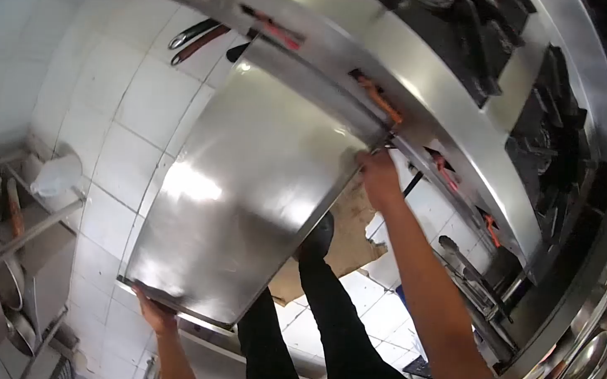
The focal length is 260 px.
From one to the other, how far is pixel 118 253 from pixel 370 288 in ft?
3.931

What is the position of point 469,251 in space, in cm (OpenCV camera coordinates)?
(87.5, 29.0, 109.6)

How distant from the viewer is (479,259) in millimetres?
1083

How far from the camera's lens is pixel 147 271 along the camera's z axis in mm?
490

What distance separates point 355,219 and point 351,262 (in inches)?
7.11

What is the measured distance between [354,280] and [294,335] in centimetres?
49.2

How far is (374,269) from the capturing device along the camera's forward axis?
42.72 inches

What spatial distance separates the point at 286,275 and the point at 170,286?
76.9 cm

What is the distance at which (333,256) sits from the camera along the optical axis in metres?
0.994

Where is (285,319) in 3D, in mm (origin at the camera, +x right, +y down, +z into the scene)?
(-81, 617, 1101)

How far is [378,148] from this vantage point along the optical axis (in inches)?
20.03

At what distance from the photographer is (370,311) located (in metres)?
1.152

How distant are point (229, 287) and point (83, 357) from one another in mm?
1607

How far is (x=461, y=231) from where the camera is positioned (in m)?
1.066

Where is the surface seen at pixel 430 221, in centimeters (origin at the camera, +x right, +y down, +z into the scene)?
(58.8, 13.1, 106.9)

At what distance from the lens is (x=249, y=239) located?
21.92 inches

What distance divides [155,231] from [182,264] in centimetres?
10.7

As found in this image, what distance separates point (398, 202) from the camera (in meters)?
0.404
